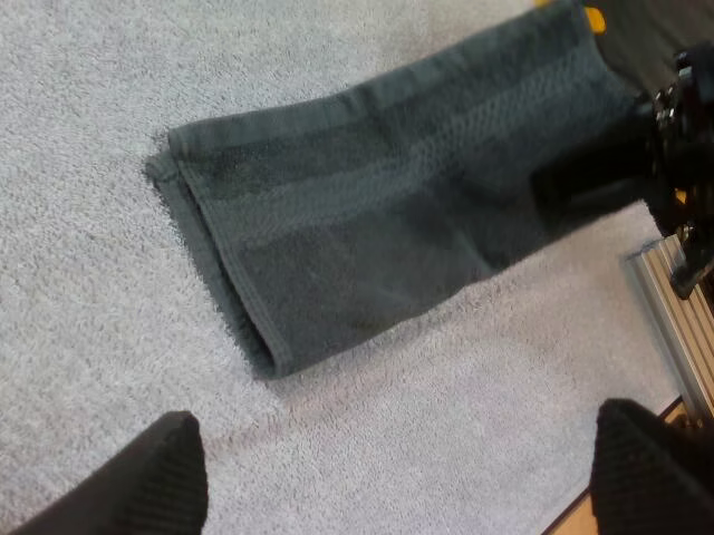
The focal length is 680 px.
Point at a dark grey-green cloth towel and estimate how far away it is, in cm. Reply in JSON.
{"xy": [336, 214], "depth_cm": 38.8}
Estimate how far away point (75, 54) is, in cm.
31.9
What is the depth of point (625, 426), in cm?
9.2
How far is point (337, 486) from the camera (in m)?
0.34
